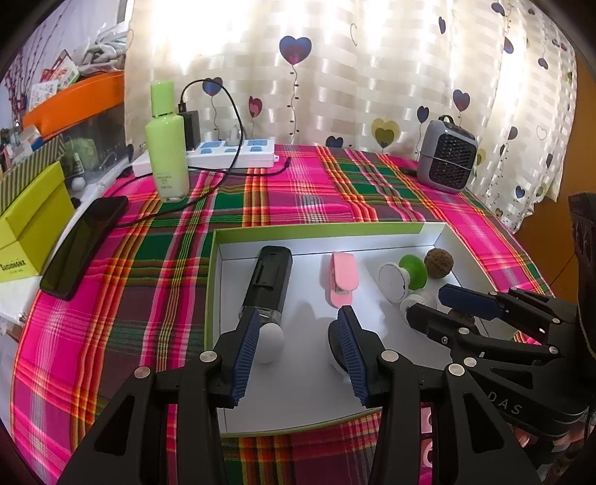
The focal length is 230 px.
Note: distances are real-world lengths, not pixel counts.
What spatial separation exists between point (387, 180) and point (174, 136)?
33.5 centimetres

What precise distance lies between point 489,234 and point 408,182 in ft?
0.586

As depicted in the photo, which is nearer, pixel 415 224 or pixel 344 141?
pixel 415 224

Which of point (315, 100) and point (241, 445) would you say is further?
point (315, 100)

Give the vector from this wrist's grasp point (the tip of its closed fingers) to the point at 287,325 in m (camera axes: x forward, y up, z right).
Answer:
(0.029, -0.017, -0.007)

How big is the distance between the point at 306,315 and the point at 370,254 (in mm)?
95

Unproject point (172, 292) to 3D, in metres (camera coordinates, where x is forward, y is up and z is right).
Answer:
(0.170, -0.032, -0.105)

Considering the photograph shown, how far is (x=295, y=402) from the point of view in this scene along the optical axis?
0.399ft

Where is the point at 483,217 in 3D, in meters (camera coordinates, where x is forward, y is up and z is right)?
(0.332, 0.070, 0.359)

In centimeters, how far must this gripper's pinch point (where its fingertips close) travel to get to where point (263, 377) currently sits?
5.0

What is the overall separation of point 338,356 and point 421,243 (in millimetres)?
167

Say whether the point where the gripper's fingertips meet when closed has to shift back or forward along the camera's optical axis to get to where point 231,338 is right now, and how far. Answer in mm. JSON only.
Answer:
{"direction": "back", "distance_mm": 41}

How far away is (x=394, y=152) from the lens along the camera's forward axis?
0.497 m

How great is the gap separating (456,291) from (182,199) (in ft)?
1.037

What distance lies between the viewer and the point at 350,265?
0.177 metres

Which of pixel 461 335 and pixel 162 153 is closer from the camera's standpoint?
pixel 461 335

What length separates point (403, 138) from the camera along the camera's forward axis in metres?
0.471

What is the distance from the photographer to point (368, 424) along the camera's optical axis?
0.367 feet

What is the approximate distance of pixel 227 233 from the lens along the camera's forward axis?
0.178m

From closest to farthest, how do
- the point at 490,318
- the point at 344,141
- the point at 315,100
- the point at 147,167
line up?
the point at 490,318, the point at 147,167, the point at 315,100, the point at 344,141

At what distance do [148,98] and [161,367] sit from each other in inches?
20.28

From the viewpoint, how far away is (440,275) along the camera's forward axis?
0.643ft

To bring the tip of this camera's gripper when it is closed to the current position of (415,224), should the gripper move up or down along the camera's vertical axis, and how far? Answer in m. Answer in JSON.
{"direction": "up", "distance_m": 0.064}

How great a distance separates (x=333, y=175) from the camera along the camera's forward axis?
0.347 m

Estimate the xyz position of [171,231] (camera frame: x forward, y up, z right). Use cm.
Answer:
(22.2, 2.4, -13.6)

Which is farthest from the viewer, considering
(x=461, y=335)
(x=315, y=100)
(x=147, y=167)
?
(x=315, y=100)

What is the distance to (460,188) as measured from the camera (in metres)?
0.353
